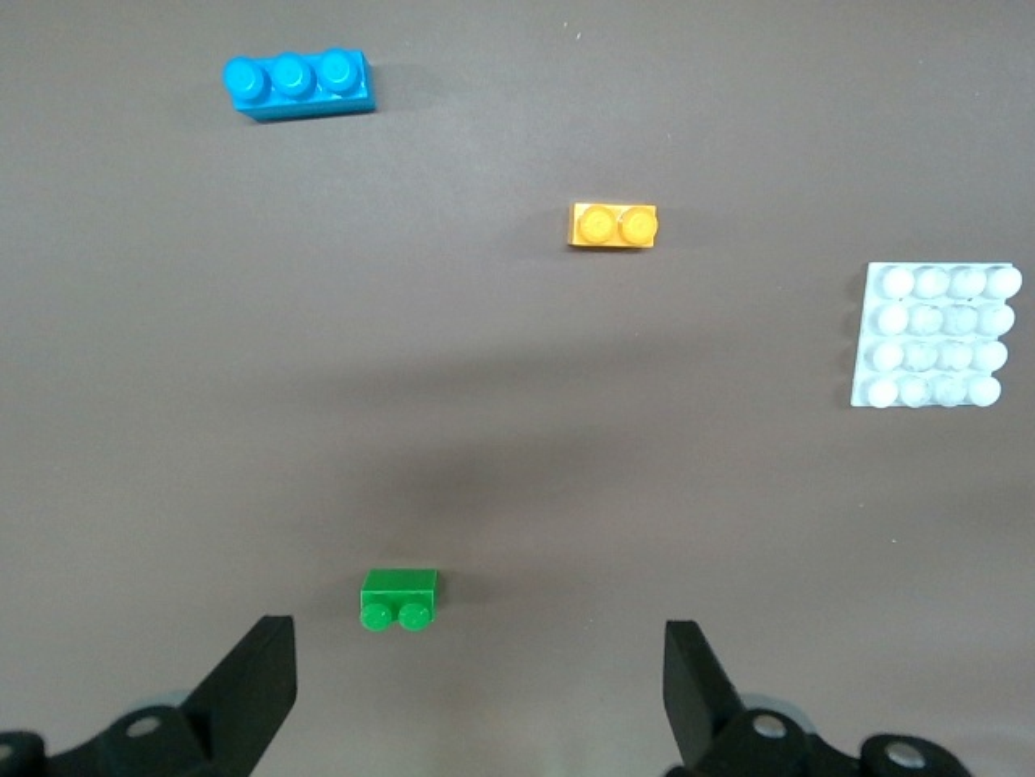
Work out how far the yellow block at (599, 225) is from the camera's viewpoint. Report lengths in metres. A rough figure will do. around 0.46 m
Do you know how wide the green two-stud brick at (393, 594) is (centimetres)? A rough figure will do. around 4 cm
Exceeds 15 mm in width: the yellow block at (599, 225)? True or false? true
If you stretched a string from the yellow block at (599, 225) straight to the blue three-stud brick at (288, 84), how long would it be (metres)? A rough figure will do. around 0.23 m
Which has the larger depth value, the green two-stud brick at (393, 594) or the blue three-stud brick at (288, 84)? the green two-stud brick
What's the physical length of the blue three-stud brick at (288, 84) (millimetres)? around 95 mm
